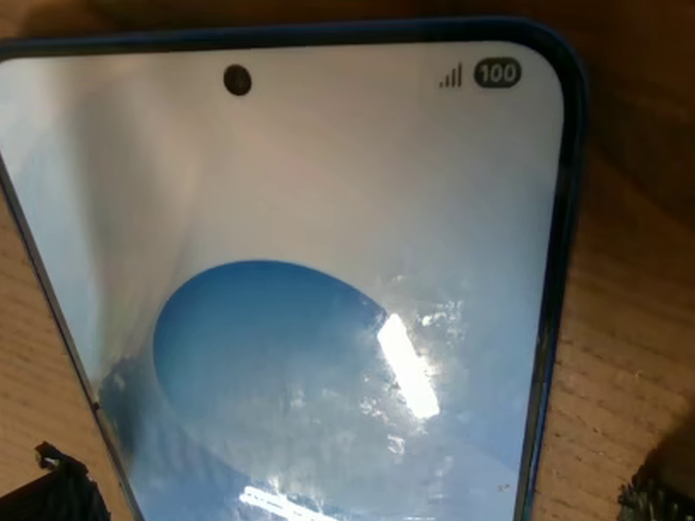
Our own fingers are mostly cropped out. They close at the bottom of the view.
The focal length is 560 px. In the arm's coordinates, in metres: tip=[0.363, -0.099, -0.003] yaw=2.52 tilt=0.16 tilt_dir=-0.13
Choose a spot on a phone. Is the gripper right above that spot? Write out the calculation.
Phone: pixel (289, 188)
Going straight down, the gripper lands at: (359, 502)
Error right in the image ≈ -0.009 m
Error up in the image ≈ 0.055 m
Image right, in the arm's axes = (cos(yaw), sin(yaw)) = (cos(2.52), sin(2.52)) = (-0.813, 0.582)
Image up, in the arm's axes = (-sin(yaw), cos(yaw)) = (-0.582, -0.813)
Move = error right * image right + error up * image up = -0.009 * (-0.813, 0.582) + 0.055 * (-0.582, -0.813) = (-0.025, -0.050) m
New position = tip + move = (0.363, -0.099) + (-0.025, -0.050) = (0.338, -0.149) m
Length of the move = sqrt((-0.025)^2 + (-0.050)^2) = 0.056 m
Lined up (within 0.02 m)? 0.056 >= 0.02, so no
